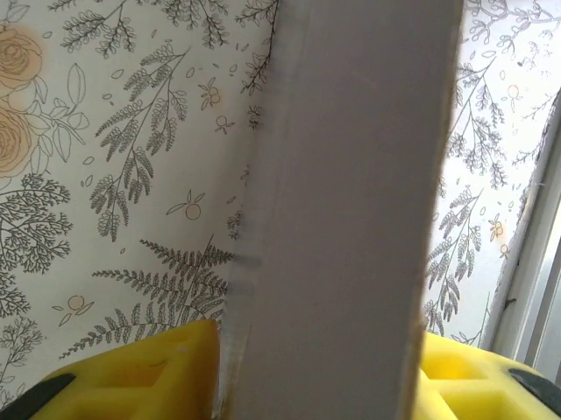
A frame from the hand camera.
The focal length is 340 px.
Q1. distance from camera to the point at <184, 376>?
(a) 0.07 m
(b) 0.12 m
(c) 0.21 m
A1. a

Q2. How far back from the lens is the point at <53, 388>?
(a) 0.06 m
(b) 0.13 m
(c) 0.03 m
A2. a

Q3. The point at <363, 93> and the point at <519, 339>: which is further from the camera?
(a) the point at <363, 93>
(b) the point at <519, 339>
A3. b

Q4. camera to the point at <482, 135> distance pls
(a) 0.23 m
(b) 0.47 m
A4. a

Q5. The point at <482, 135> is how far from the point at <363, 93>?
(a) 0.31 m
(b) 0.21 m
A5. b

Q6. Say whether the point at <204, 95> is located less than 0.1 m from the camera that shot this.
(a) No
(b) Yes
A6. a

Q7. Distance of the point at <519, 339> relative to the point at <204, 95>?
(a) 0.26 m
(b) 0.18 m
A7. a

